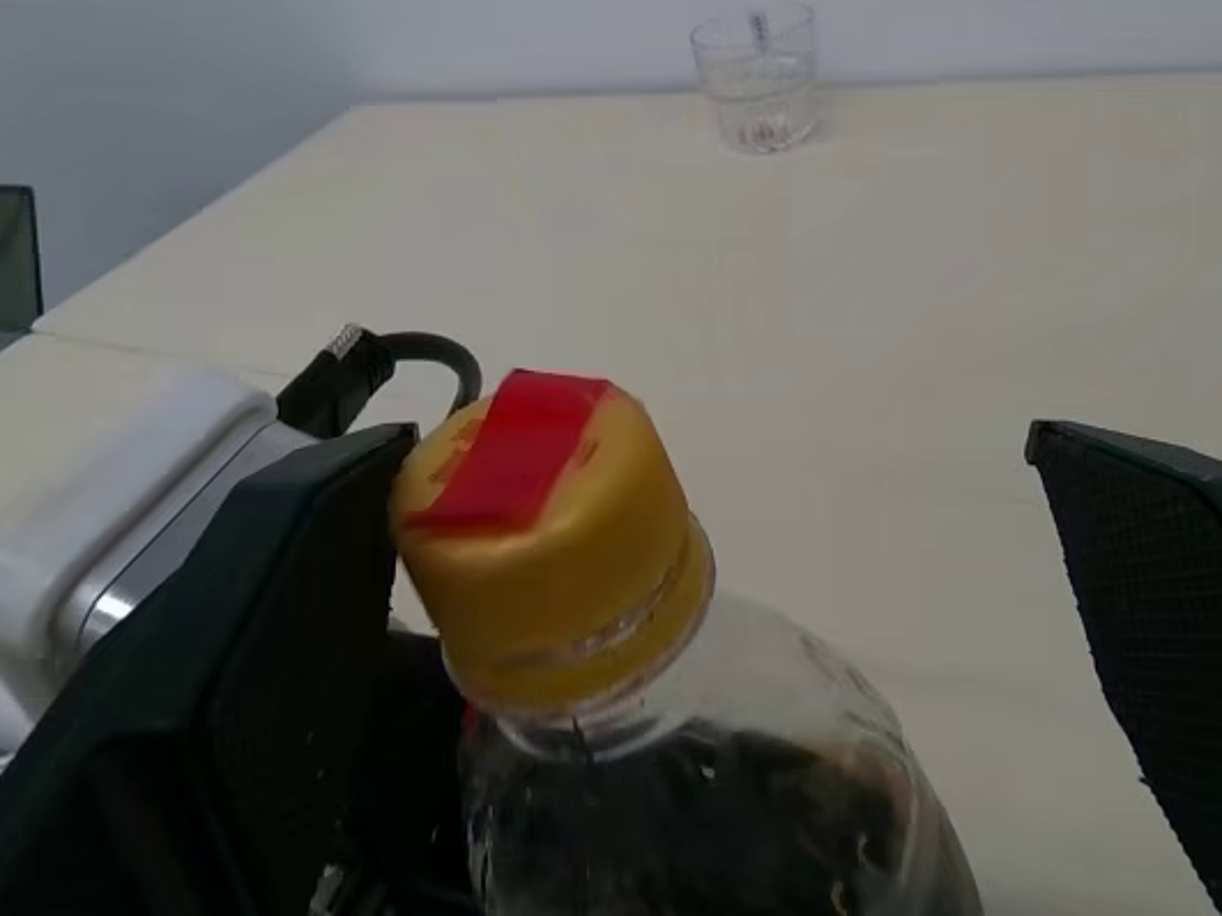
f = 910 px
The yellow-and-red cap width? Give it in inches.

1 inch.

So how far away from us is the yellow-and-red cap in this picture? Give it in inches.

3 inches.

